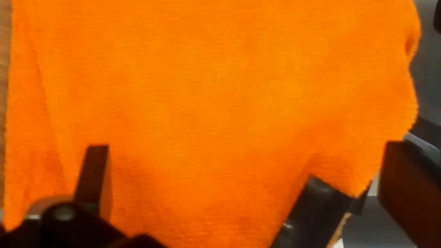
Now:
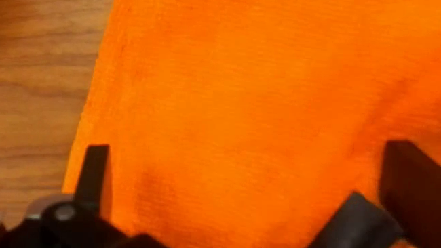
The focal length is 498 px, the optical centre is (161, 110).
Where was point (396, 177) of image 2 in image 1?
on the gripper
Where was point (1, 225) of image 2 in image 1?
on the gripper
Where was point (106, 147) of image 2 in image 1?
on the gripper
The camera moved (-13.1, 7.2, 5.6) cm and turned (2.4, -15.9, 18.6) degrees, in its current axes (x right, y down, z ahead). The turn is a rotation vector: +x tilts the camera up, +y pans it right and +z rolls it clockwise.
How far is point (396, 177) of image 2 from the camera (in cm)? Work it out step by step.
Match in image 1: it moves with the camera, so can't triangulate
Depth by eye ≈ 15.3 cm
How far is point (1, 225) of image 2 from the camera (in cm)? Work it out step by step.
Match in image 1: it moves with the camera, so can't triangulate
Depth by eye ≈ 11.1 cm
